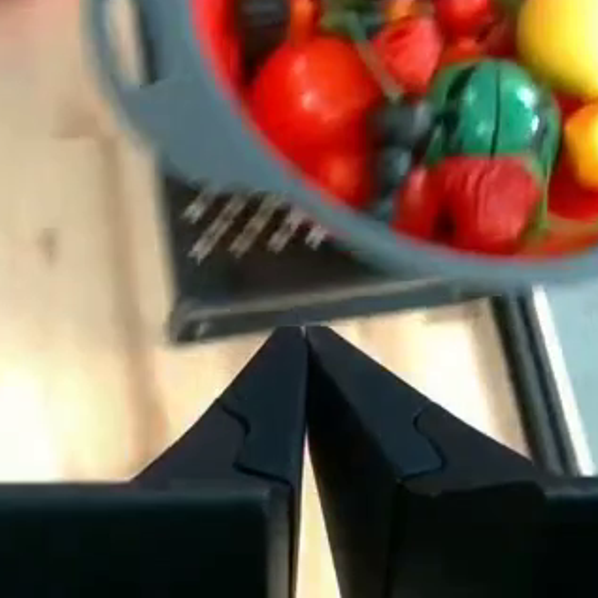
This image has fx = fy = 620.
What's the actual width across the strawberry at pixel 408,42 (cm)? Reply in plain English.
It's about 2.3 cm across.
Estimate how far from the lens the strawberry at pixel 408,42 is. Measure in cm. Reply in plain English.
Roughly 21.1 cm.
What's the camera depth reading for the yellow fruit at pixel 581,23 (cm)? Reply in plain English.
Estimated at 22.1 cm.
From the yellow fruit at pixel 581,23, how far is the strawberry at pixel 408,42 (cm)? Reply in plain English.
Straight line: 6.8 cm.
